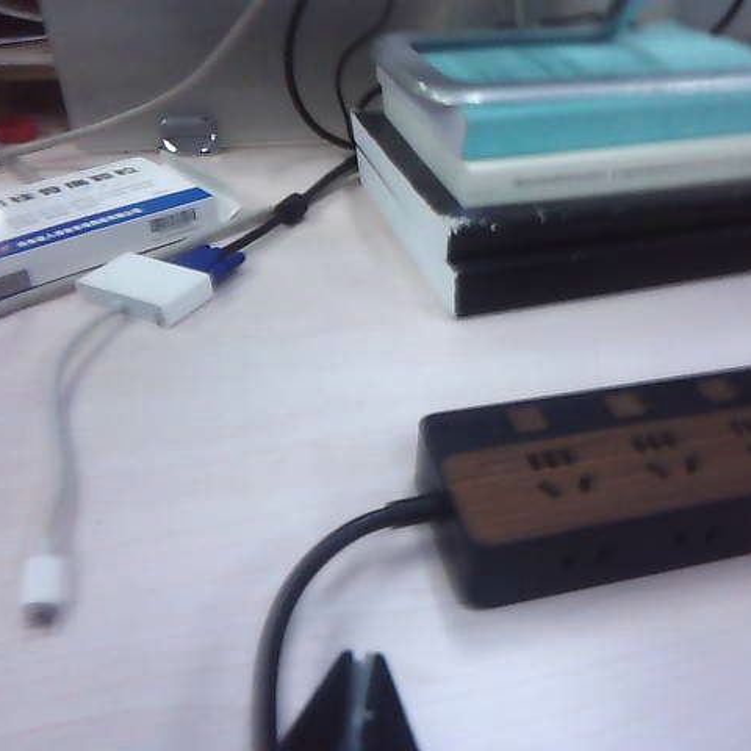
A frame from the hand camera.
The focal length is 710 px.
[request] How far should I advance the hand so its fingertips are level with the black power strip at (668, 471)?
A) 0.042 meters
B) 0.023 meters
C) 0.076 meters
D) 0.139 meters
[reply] D)
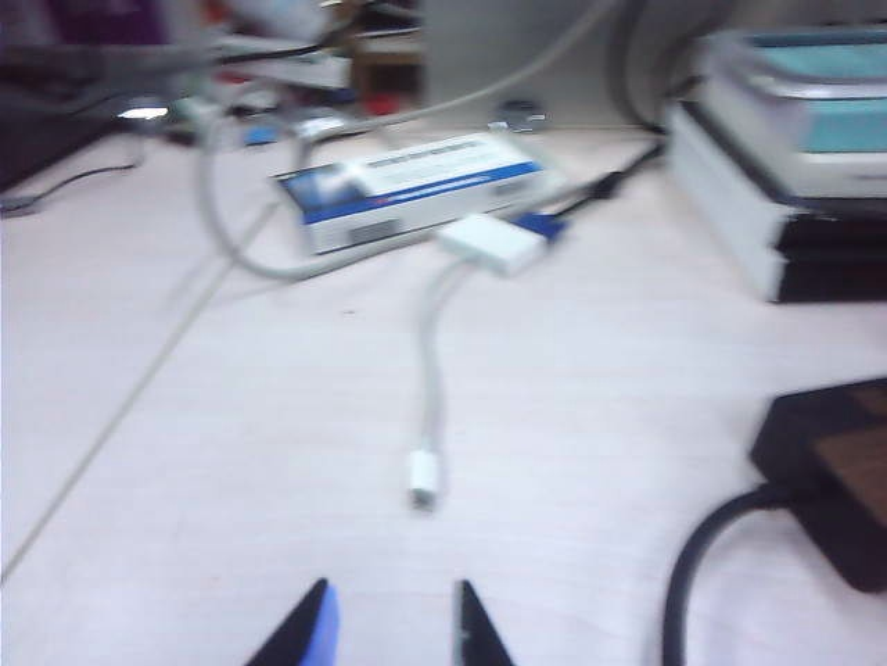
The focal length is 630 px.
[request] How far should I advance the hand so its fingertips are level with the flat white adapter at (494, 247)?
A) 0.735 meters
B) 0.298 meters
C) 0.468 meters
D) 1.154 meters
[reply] B)
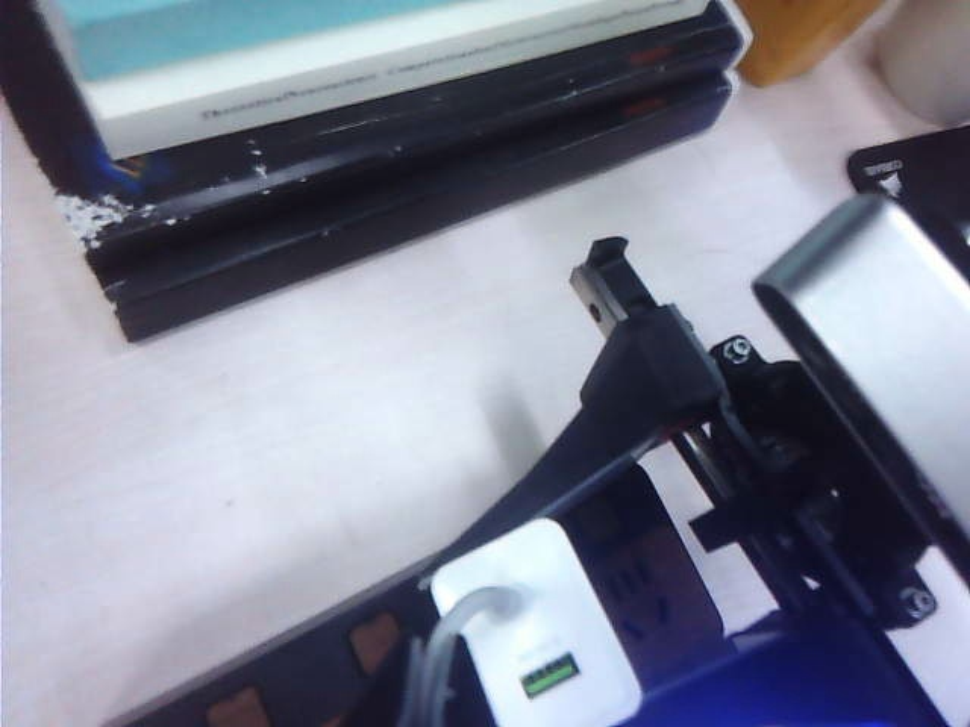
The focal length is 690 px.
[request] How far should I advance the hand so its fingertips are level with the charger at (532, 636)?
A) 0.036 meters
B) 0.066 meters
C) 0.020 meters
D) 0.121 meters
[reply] A)
